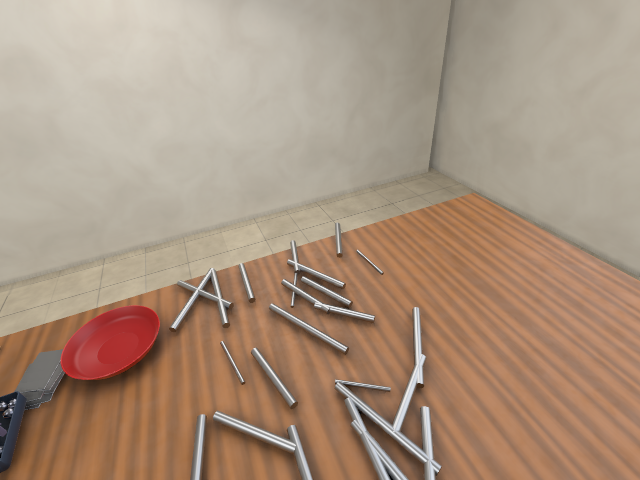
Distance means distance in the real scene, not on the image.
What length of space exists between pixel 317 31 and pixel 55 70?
5.471 ft

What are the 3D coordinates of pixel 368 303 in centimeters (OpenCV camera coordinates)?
(15.8, 20.7, 108.7)

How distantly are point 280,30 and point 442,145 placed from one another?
6.276 feet

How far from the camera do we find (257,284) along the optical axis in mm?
1194

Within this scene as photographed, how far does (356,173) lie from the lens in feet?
10.412

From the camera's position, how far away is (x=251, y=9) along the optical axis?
217.1 cm

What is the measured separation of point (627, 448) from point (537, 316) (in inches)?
14.35

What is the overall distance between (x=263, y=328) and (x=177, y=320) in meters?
0.274

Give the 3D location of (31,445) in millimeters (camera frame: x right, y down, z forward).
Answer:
(-678, 483, 785)

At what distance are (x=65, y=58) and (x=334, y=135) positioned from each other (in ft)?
6.107

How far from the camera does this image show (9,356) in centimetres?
100.0

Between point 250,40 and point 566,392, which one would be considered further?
point 250,40

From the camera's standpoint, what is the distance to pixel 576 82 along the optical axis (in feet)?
6.958

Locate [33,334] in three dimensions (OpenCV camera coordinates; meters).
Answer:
(-0.915, 0.302, 1.066)

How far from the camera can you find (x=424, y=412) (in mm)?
769

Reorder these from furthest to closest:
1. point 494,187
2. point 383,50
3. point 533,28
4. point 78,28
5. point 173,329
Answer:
point 494,187, point 383,50, point 533,28, point 78,28, point 173,329

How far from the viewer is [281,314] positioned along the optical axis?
1.046 meters

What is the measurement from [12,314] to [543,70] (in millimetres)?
3891

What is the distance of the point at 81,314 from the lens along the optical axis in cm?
112.5

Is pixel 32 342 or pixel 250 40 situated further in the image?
pixel 250 40

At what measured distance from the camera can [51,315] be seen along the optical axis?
84.22 inches

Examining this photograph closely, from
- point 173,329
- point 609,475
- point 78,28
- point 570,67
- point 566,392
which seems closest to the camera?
point 609,475

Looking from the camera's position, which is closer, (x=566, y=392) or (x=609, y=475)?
(x=609, y=475)
